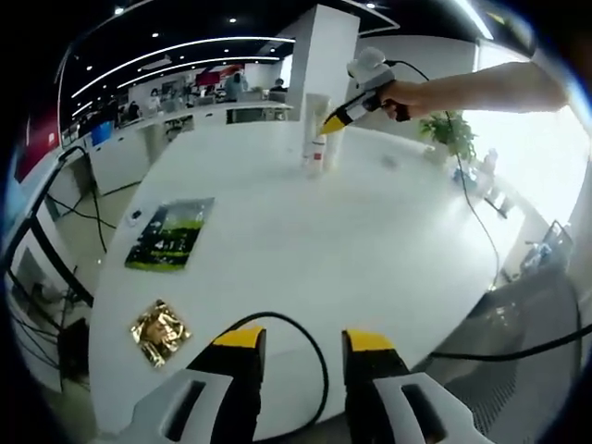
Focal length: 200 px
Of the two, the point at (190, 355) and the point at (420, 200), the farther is the point at (420, 200).
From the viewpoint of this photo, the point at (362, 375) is 3 inches away.
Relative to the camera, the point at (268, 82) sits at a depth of 153 inches.
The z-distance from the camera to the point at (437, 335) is 7 inches.
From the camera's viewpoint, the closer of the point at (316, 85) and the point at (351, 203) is the point at (351, 203).
